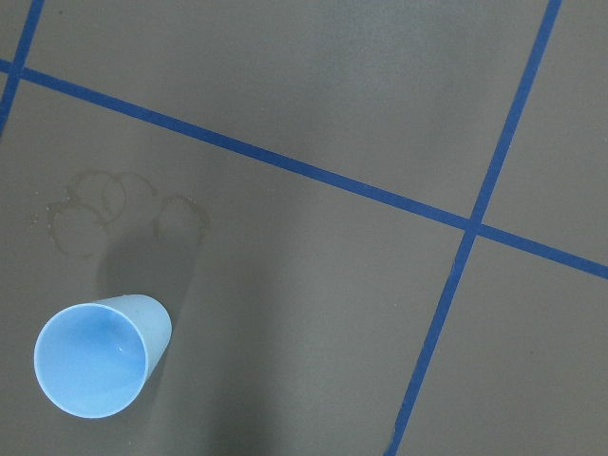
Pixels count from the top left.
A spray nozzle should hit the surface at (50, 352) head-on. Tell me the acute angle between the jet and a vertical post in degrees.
85°
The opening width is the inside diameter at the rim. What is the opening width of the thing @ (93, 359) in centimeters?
7.2 cm
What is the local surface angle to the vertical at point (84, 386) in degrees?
5°
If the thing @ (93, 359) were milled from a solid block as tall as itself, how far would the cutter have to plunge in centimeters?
8.3 cm
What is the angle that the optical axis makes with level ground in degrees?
87°
